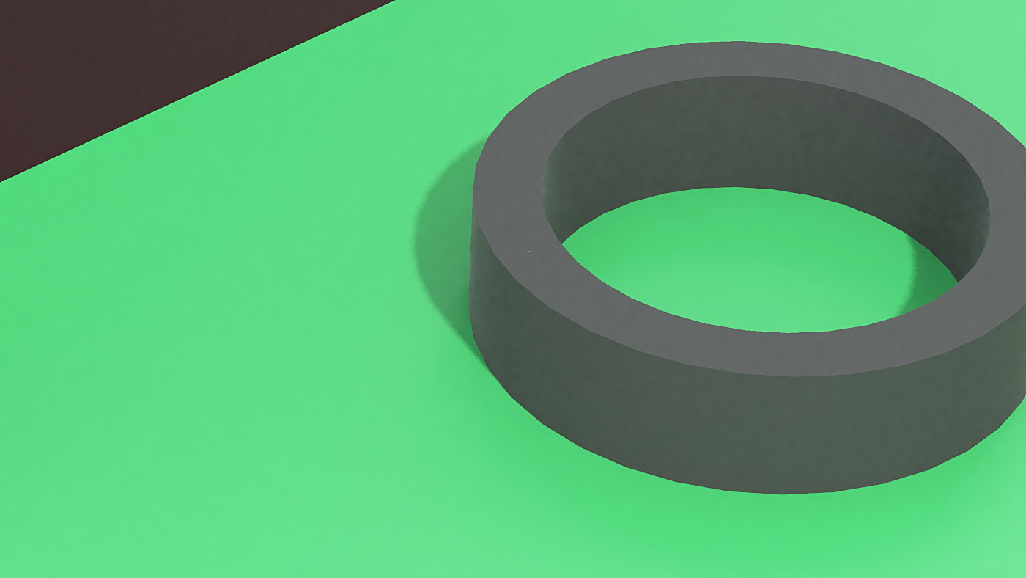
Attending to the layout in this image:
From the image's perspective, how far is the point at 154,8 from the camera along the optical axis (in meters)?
1.100

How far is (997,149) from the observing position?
60.5cm

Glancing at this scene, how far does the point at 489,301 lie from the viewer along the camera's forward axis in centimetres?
58.1

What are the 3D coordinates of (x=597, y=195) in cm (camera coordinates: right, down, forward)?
(1.5, -1.7, 62.3)

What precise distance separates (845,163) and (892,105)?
1.7 centimetres

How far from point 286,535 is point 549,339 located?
0.176ft

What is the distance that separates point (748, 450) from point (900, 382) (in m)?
0.026

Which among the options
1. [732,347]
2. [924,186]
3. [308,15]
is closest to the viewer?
[732,347]

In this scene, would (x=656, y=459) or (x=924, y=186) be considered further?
(x=924, y=186)

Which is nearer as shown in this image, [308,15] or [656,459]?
[656,459]

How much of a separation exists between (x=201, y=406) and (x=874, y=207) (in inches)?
5.18

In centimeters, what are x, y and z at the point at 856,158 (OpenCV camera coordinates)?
(6.1, -2.3, 62.5)

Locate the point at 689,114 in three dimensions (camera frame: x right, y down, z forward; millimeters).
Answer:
(32, -31, 624)

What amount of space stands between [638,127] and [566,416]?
7.1 cm

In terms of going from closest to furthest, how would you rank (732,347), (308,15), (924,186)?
(732,347) < (924,186) < (308,15)

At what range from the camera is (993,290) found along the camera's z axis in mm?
572

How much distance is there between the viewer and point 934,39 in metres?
0.679

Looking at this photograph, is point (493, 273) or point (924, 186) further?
point (924, 186)

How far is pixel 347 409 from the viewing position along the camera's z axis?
579mm

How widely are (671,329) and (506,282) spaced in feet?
0.100

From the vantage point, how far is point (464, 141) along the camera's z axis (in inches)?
25.37

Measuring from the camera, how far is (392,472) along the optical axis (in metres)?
0.566

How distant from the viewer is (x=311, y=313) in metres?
0.600
